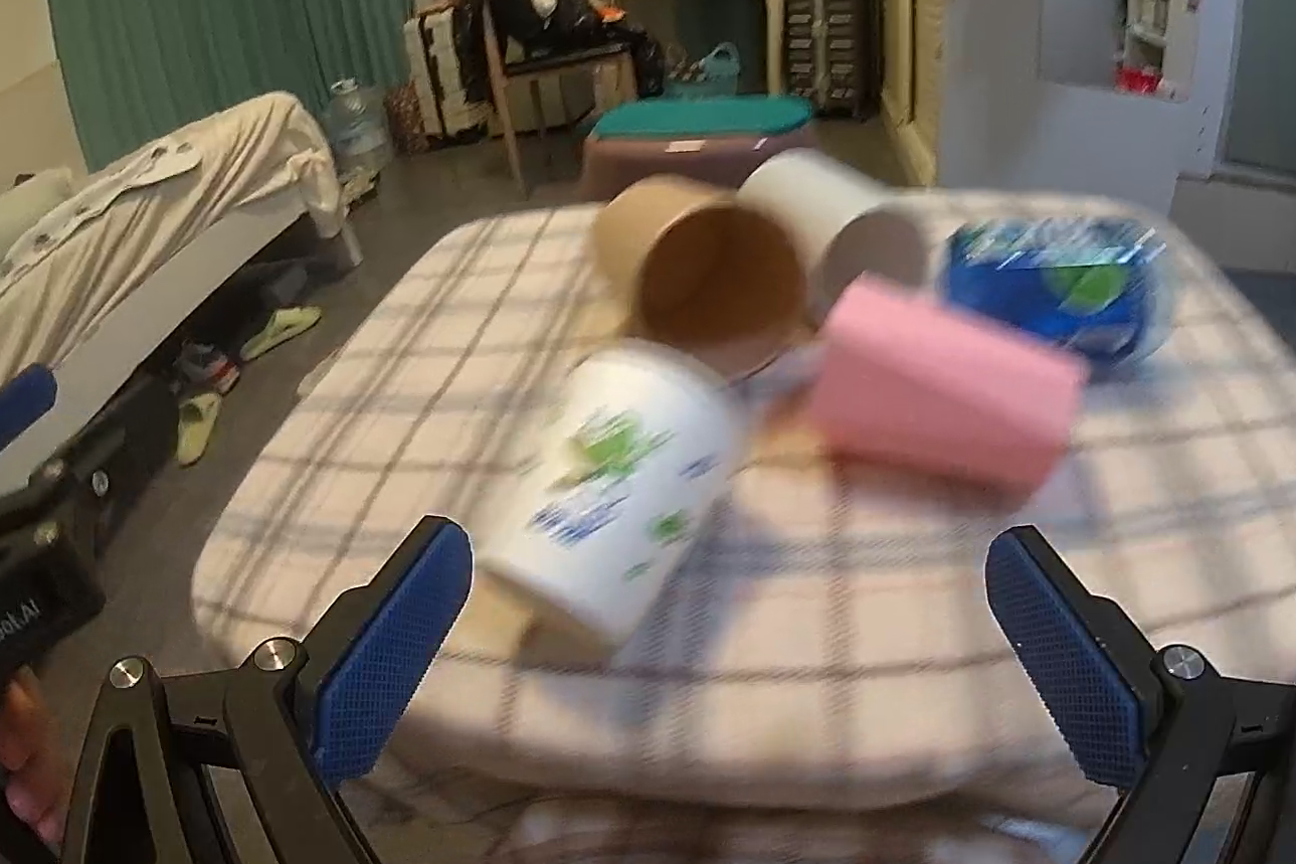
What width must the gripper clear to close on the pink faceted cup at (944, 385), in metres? 0.062 m
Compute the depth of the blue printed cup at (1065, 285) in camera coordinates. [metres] 0.243 m
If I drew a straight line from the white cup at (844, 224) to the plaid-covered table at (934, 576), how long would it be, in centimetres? 15.9 cm
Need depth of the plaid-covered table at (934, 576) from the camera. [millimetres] 198 mm
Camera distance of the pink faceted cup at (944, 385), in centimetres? 20.6 cm
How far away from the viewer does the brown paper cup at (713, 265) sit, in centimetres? 33.6 cm
